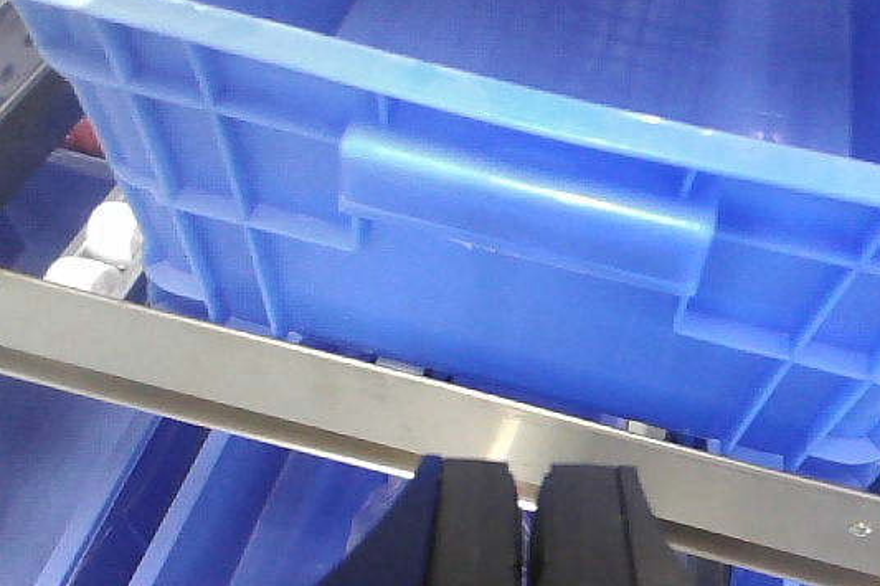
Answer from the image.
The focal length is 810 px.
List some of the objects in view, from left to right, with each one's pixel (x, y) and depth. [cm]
white plastic part: [93, 276]; 38.0 cm
white plastic part: [113, 228]; 40.2 cm

